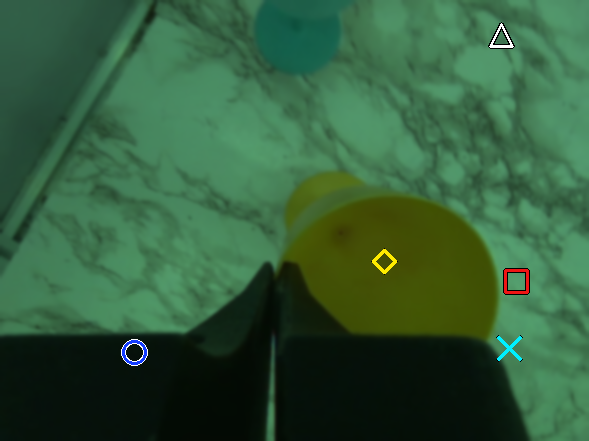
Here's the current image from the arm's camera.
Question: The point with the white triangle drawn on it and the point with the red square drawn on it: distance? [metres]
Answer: 0.226

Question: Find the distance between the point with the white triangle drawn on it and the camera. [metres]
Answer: 0.325

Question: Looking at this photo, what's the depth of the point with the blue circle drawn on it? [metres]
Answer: 0.032

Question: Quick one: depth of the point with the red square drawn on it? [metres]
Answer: 0.343

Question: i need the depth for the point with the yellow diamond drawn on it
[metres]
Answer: 0.185

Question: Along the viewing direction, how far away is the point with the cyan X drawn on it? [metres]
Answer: 0.349

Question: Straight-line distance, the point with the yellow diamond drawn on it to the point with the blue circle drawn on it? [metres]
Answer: 0.165

